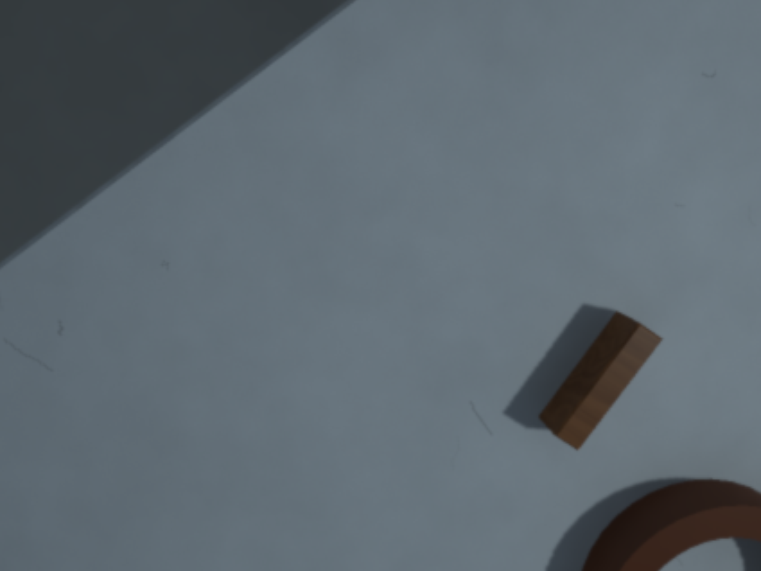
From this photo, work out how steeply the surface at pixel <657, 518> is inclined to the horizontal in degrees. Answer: about 90 degrees
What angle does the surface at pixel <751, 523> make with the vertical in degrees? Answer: about 90 degrees
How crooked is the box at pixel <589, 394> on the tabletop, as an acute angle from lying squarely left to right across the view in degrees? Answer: about 56 degrees
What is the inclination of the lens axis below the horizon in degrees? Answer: about 78 degrees
